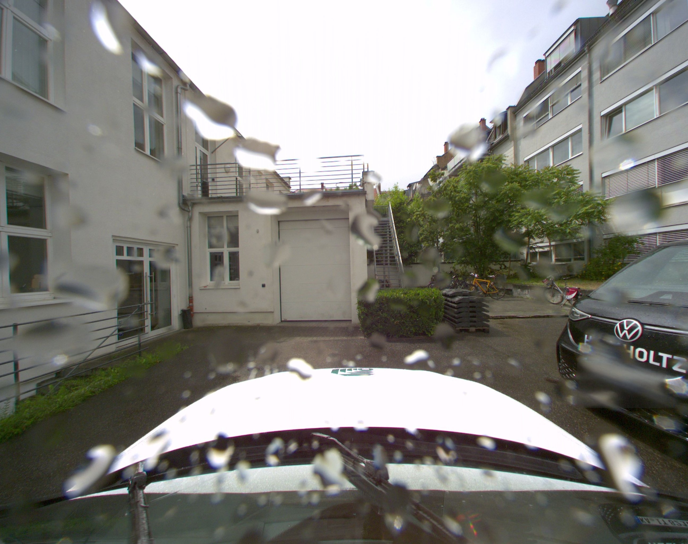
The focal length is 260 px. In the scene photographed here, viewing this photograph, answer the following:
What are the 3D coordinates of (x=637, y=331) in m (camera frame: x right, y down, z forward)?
(2.61, 0.54, 2.32)

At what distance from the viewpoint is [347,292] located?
8.62 metres

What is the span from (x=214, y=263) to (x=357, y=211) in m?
5.27

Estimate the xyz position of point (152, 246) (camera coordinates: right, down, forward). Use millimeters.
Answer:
(-5396, -649, 7069)

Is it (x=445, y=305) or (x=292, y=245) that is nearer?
(x=445, y=305)

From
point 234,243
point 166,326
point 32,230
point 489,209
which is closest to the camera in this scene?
point 32,230

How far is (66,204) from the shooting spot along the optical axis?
5.09 m

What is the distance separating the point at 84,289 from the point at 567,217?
51.7 ft

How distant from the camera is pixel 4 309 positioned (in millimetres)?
4025

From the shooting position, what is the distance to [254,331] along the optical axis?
311 inches

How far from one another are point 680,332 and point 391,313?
162 inches

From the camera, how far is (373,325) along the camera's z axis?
589 centimetres

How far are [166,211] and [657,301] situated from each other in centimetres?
983

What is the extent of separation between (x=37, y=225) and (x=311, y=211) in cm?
645

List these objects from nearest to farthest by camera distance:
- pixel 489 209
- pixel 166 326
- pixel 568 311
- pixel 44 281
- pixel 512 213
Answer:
pixel 568 311 < pixel 44 281 < pixel 166 326 < pixel 512 213 < pixel 489 209

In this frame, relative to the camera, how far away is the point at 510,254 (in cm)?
1634

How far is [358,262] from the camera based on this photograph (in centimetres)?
786

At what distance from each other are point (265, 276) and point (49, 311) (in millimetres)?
4452

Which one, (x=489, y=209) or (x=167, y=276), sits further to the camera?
(x=489, y=209)

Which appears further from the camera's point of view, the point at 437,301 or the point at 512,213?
the point at 512,213

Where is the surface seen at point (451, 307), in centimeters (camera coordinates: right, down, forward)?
(257, 92, 641)

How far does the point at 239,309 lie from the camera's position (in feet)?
26.7

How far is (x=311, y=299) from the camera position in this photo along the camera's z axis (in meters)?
8.74
